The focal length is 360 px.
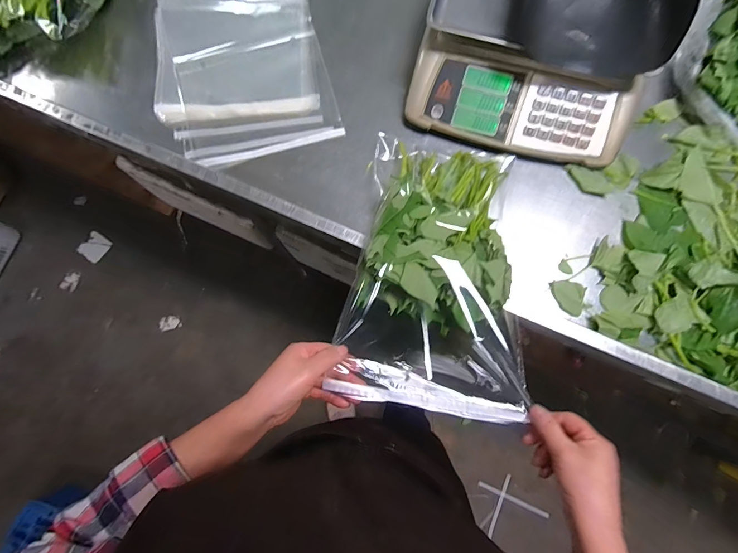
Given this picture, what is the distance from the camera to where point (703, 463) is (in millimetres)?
1199

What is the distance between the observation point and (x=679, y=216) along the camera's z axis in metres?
0.583

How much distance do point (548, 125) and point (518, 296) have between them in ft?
0.892

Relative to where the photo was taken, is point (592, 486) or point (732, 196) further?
point (732, 196)

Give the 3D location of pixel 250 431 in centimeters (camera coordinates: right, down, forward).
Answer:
(-11.8, 15.4, 35.7)

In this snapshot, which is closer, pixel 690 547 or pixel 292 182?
pixel 292 182

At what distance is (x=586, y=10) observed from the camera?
0.538 meters

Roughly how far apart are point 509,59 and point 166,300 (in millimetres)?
1279

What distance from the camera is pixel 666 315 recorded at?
0.525m

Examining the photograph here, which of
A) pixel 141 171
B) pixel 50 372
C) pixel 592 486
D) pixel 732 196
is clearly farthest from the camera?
pixel 50 372

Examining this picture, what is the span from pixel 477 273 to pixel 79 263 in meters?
1.455

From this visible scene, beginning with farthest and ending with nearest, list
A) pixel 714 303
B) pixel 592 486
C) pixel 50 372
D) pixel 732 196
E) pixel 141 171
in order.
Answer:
1. pixel 50 372
2. pixel 141 171
3. pixel 732 196
4. pixel 714 303
5. pixel 592 486

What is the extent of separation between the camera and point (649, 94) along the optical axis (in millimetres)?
649

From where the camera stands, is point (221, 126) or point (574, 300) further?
point (221, 126)

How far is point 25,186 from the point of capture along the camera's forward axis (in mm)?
1308

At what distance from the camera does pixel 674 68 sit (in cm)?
61.9

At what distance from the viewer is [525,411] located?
407 mm

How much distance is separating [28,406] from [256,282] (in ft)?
2.676

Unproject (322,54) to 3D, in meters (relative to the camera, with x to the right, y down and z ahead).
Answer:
(-0.082, -0.391, 0.633)

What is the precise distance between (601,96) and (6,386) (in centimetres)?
178.5

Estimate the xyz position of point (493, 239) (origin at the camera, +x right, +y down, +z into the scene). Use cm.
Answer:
(16.7, -4.9, 48.4)

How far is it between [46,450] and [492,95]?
5.287ft

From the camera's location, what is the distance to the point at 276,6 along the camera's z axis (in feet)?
2.107
